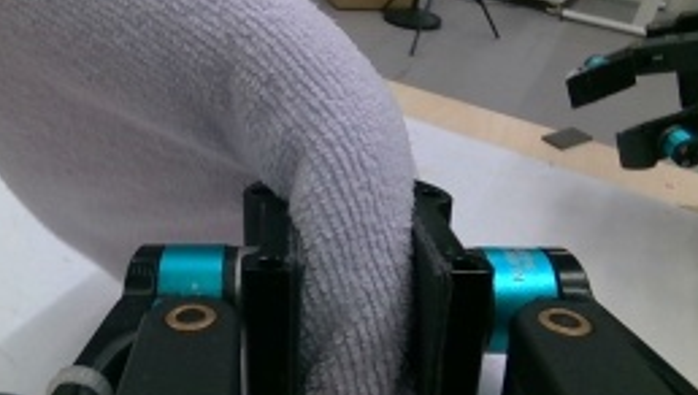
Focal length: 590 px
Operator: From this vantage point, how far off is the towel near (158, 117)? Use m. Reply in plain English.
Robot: The depth is 0.098 metres.
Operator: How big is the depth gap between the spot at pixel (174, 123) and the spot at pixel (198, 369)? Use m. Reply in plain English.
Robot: Estimated 0.038 metres.
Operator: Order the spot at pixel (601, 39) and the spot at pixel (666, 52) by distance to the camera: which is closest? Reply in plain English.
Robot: The spot at pixel (666, 52), I think.
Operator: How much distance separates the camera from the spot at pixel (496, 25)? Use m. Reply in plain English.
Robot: Roughly 2.860 metres from the viewpoint.
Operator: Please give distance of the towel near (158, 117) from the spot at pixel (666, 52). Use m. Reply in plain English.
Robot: Straight line: 0.356 metres.
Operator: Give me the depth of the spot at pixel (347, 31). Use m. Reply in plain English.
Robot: I'd say 2.530 metres.
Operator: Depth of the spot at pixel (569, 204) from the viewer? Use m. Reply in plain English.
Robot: Close to 0.397 metres.
